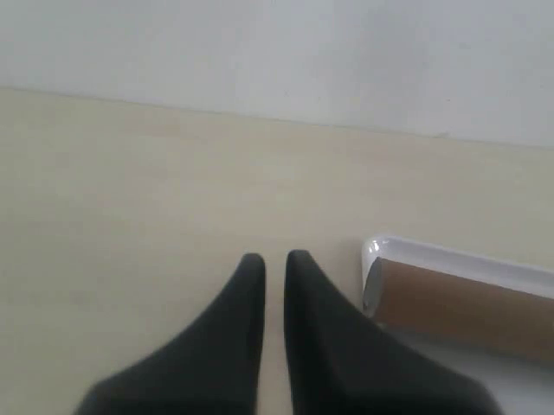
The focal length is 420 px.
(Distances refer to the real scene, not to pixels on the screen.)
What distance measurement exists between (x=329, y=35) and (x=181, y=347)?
0.586m

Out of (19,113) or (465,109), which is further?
(465,109)

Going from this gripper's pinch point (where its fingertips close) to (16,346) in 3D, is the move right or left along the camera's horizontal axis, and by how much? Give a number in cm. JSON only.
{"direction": "left", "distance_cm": 17.4}

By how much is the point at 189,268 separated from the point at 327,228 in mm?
151

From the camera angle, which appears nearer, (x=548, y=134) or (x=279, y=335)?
(x=279, y=335)

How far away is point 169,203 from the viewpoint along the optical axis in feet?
1.451

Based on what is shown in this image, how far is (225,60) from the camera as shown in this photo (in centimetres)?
61.0

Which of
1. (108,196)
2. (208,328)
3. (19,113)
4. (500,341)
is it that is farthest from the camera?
(19,113)

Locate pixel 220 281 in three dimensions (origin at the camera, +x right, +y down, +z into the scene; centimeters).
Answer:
(-4.7, 7.9, 36.0)

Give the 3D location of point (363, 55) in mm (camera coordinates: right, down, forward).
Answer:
(126, -191, 616)

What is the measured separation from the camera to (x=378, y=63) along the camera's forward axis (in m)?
0.623

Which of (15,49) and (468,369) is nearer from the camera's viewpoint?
(468,369)

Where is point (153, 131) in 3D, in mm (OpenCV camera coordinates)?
(-164, -76, 574)

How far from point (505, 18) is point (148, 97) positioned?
0.518m

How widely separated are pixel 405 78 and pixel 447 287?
0.408 m

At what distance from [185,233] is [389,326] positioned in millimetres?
199

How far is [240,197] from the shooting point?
18.48 inches

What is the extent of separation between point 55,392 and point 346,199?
1.108 feet

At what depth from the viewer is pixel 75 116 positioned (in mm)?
579

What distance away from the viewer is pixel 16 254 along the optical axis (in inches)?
13.96

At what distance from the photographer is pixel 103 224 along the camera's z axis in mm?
401

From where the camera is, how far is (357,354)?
0.067m

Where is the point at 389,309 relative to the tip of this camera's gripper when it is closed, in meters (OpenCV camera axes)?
(0.082, 0.058, 0.195)

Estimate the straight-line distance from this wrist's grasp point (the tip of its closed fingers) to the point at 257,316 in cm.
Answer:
3.5

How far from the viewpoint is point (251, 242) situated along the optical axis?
407 millimetres

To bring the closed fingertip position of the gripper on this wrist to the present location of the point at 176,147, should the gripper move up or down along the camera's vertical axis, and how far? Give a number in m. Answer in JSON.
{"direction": "up", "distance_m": 0.084}

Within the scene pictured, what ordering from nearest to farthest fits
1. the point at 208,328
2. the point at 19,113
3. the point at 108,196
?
the point at 208,328 < the point at 108,196 < the point at 19,113
